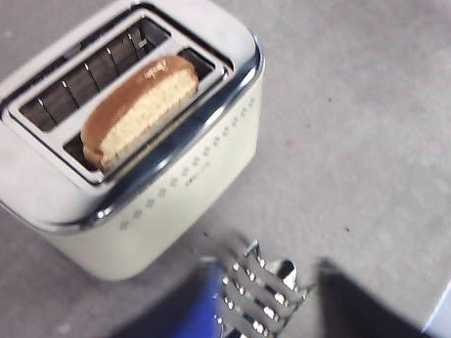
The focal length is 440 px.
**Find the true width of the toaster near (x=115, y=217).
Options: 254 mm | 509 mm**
254 mm

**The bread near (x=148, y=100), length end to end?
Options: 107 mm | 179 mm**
107 mm

